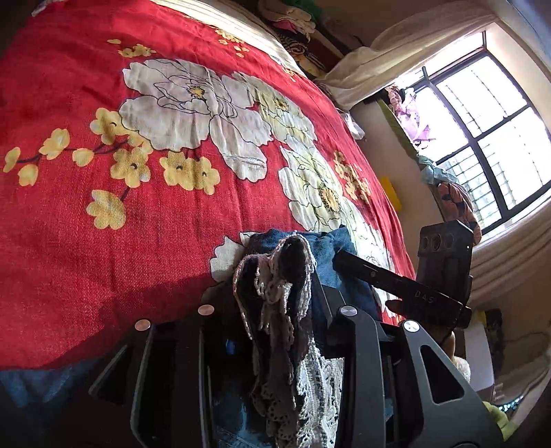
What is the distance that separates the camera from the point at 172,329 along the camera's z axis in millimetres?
70

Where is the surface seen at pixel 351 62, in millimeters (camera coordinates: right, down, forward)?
(621, -1276, 1292)

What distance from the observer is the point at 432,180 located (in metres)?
1.241

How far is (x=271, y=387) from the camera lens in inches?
2.80

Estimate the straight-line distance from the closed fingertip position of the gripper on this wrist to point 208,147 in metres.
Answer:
0.103

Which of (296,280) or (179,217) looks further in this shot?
(179,217)

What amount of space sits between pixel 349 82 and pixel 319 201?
63.41 inches

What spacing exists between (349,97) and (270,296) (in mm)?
1732

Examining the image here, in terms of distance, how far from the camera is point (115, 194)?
88 mm

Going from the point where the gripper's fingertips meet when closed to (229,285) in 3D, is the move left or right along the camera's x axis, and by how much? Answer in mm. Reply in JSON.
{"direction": "left", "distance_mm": 24}

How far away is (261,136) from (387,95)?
1958 millimetres

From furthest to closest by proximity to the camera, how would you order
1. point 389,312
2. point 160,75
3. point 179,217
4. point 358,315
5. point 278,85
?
point 278,85
point 389,312
point 160,75
point 179,217
point 358,315

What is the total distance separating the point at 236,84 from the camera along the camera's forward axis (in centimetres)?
21.4

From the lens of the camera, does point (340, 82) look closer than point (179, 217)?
No

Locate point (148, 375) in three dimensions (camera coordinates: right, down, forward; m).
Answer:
(-0.041, 0.050, 0.045)

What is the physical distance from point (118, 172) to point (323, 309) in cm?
12.6

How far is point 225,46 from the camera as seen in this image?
0.927 feet

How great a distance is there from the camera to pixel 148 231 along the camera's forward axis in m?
0.096

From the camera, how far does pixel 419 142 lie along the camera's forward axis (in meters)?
1.792

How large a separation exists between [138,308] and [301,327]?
74 millimetres

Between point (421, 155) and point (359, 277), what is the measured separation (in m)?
1.644

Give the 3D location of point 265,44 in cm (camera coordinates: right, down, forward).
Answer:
(-3.2, -58.4, 53.0)

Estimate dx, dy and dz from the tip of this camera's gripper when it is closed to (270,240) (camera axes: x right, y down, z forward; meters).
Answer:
(-0.003, -0.021, 0.014)

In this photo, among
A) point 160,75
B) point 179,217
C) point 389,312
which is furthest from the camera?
point 389,312

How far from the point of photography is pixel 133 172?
100 mm

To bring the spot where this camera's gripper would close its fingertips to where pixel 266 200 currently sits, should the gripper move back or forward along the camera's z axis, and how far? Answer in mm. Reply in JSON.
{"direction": "forward", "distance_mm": 41}

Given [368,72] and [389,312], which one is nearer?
[389,312]
